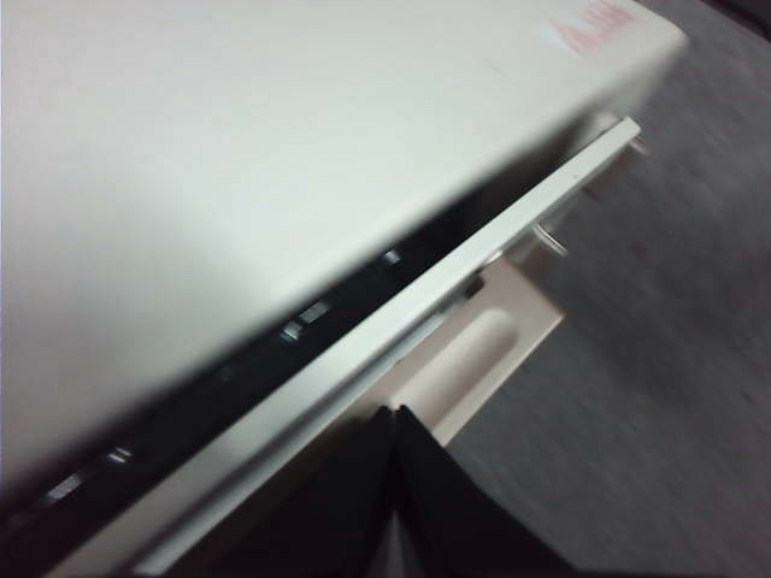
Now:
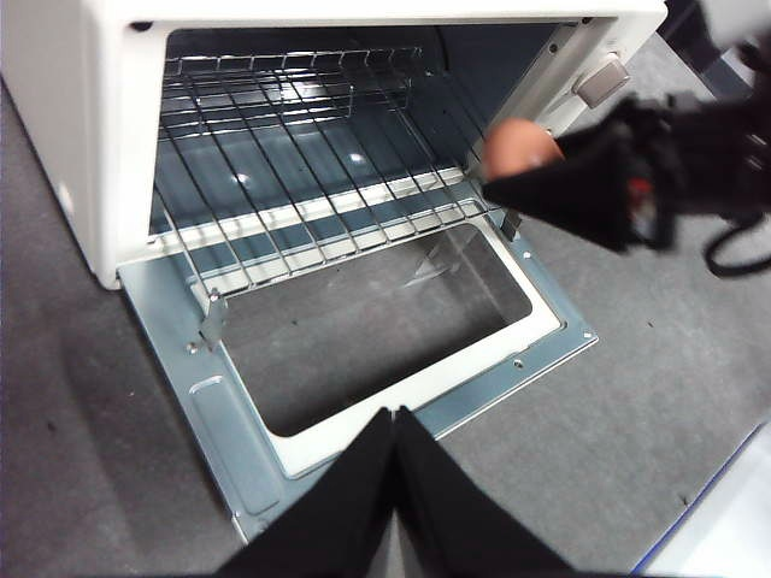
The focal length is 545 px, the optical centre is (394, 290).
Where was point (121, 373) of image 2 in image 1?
out of view
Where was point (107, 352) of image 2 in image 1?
out of view
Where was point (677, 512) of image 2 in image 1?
out of view
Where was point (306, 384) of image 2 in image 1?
out of view
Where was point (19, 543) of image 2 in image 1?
out of view
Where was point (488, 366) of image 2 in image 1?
out of view
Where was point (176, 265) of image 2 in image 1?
out of view
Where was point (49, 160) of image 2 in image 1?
out of view
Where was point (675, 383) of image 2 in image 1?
out of view
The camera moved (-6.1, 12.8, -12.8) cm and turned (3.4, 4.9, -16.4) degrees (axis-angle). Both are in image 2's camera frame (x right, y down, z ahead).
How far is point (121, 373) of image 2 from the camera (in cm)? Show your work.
In image 1: out of view, so can't triangulate
Depth ≈ 31.0 cm
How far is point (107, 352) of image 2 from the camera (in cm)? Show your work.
In image 1: out of view, so can't triangulate
Depth ≈ 31.3 cm
